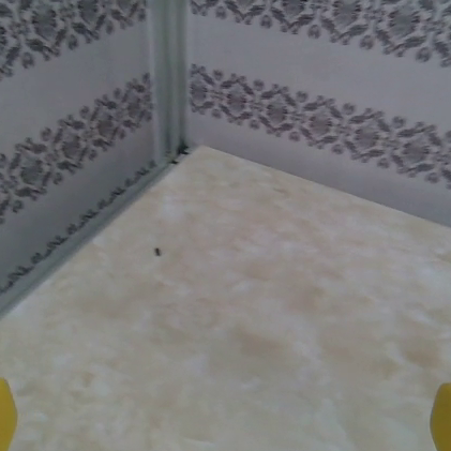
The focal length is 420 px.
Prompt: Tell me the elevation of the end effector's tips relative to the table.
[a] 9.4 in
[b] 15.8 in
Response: a

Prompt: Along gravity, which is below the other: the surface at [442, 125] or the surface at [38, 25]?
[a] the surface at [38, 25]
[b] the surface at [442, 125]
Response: b

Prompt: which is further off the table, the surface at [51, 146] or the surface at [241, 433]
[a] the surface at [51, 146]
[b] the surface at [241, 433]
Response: a

